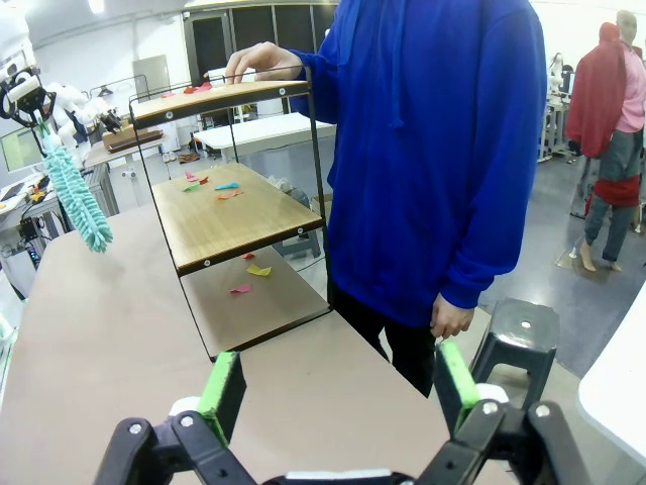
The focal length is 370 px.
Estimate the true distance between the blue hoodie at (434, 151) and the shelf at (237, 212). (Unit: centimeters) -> 30.4 centimeters
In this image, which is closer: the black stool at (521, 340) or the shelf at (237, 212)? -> The shelf
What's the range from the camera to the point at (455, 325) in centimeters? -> 54.5 centimeters
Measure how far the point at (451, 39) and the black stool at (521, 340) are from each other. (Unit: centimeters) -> 95.3 centimeters
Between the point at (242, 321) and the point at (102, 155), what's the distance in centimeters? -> 223.6 centimeters
